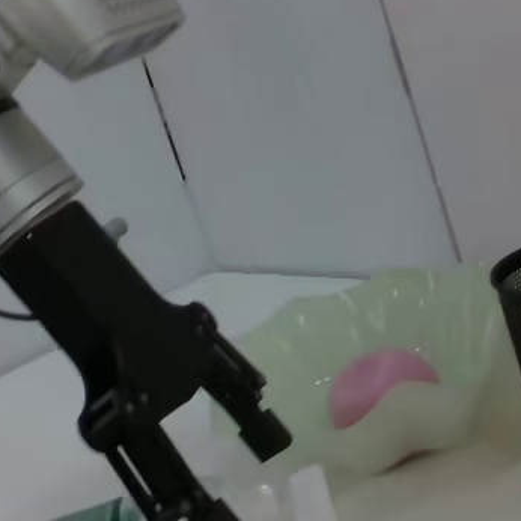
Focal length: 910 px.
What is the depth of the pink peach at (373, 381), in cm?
53.2
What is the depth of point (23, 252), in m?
0.38
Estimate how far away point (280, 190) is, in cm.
93.3
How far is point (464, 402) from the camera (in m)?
0.49
